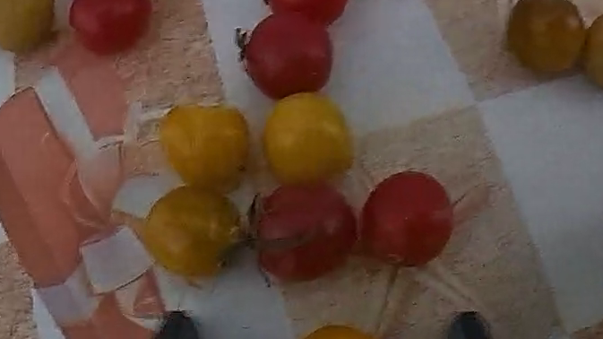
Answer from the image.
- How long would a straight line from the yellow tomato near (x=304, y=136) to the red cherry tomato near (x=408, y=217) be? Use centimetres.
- approx. 2.9 cm
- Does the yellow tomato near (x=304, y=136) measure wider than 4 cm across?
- no
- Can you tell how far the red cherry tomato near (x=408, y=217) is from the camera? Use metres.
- approx. 0.117 m
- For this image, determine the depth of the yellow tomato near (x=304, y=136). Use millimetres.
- approx. 124 mm
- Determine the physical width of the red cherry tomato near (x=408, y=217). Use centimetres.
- approx. 2.0 cm
